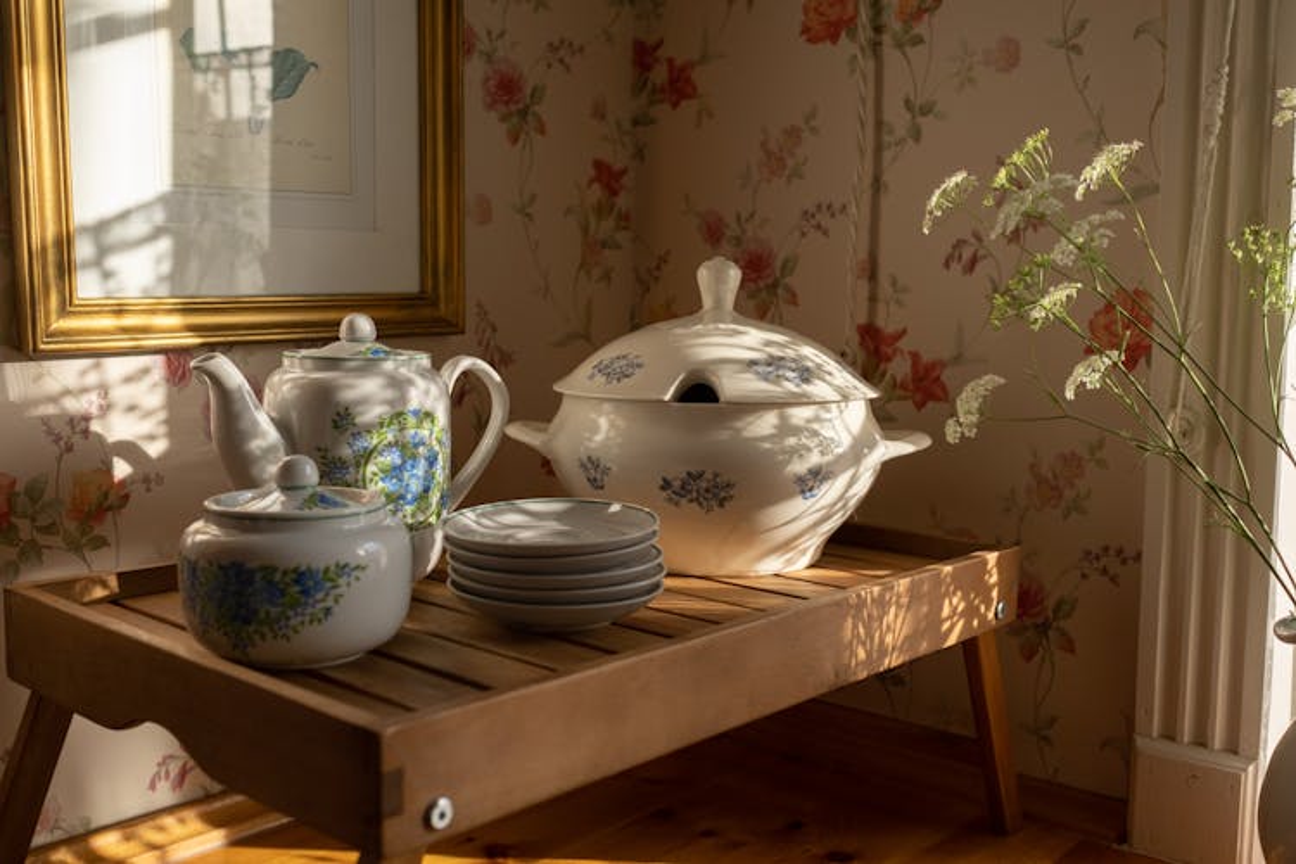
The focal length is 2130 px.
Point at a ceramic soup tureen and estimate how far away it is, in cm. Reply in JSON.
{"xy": [719, 434], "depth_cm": 157.1}
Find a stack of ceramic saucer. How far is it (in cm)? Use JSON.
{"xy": [553, 560], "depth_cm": 142.8}
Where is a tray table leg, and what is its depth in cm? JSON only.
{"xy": [992, 730], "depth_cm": 172.0}
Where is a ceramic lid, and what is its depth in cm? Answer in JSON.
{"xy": [716, 358], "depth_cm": 160.0}
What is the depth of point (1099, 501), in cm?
175.2
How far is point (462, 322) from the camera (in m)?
1.861
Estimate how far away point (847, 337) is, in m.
1.900
